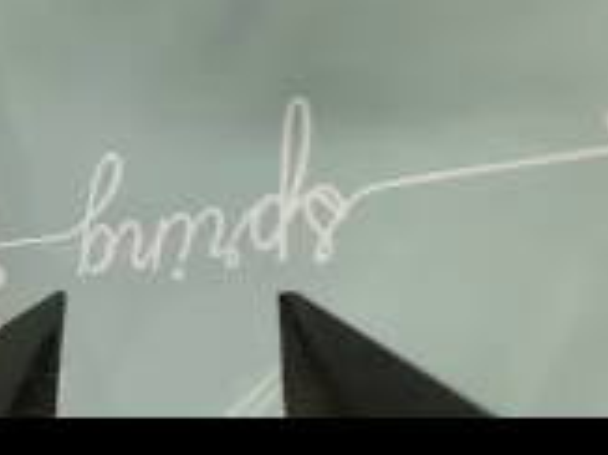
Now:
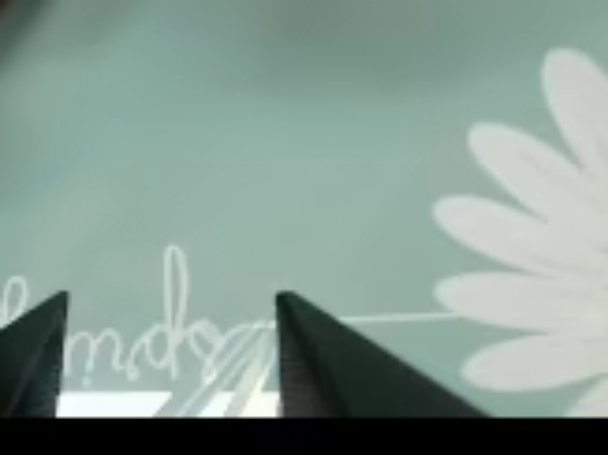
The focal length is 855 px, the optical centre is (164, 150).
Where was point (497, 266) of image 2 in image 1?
out of view
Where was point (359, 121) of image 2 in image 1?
out of view
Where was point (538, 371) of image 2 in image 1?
out of view
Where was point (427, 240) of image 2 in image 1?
[603, 59]
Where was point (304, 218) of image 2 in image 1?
[454, 48]
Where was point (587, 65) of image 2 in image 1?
out of view
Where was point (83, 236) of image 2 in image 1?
[191, 100]
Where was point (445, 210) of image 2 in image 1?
out of view
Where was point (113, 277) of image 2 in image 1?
[221, 145]
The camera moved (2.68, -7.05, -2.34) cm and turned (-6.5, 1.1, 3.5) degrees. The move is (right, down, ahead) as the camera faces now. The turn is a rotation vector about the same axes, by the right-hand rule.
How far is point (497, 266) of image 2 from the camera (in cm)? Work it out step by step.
Match in image 1: out of view, so can't triangulate
Depth by eye ≈ 20.6 cm
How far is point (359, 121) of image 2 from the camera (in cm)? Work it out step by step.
Match in image 1: out of view, so can't triangulate
Depth by eye ≈ 21.2 cm
